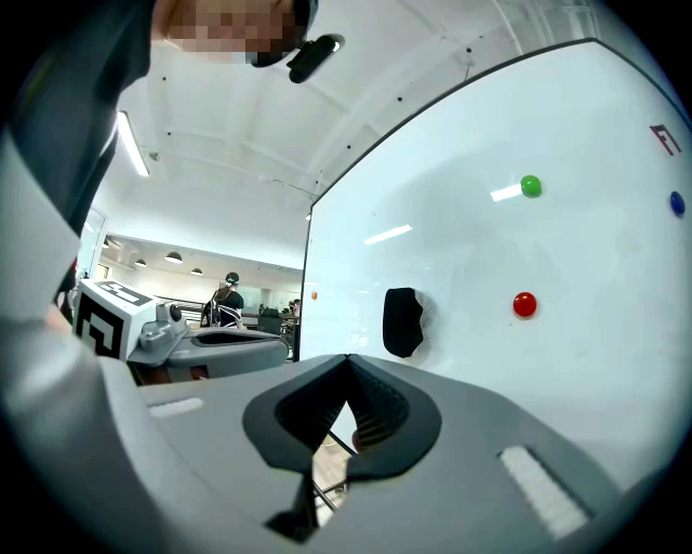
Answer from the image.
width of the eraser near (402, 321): 6.0 cm
